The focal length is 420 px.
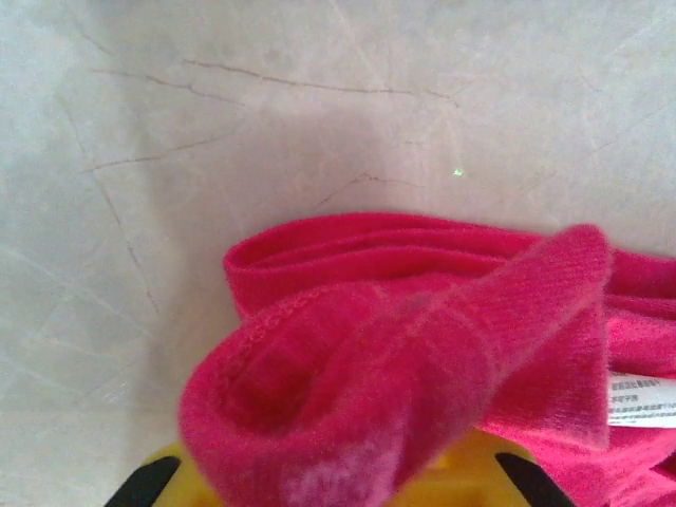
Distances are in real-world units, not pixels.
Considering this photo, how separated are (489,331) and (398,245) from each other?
22mm

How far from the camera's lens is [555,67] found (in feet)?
0.242

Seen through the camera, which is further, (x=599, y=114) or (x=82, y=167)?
(x=599, y=114)

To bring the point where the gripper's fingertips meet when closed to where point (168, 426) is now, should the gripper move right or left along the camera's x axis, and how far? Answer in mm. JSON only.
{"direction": "left", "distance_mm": 35}

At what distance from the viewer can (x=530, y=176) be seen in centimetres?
8.4

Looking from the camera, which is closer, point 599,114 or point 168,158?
point 168,158

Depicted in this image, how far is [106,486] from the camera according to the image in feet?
0.289

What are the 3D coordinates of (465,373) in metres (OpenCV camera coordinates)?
(0.021, 0.019, 0.065)

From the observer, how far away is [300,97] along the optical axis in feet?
0.206

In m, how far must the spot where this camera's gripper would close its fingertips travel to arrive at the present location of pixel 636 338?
0.072

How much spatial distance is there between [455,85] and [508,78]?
11mm

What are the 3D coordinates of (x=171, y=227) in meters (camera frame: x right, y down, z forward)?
(-0.026, -0.004, 0.066)

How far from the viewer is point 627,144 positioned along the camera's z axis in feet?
0.289

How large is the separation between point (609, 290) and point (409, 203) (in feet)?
0.194

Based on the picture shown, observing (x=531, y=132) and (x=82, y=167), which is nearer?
(x=82, y=167)

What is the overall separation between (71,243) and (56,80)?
2.3 centimetres

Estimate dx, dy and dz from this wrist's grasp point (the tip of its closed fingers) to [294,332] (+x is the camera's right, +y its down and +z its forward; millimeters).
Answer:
(-7, -22, -24)

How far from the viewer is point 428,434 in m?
0.064

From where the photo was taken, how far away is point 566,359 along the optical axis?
0.264ft

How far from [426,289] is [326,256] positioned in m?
0.019

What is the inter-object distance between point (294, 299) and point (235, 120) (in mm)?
30

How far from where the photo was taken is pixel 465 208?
0.082 m

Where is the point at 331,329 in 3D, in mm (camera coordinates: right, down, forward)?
(0, 12, 70)

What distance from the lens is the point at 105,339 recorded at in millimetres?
72
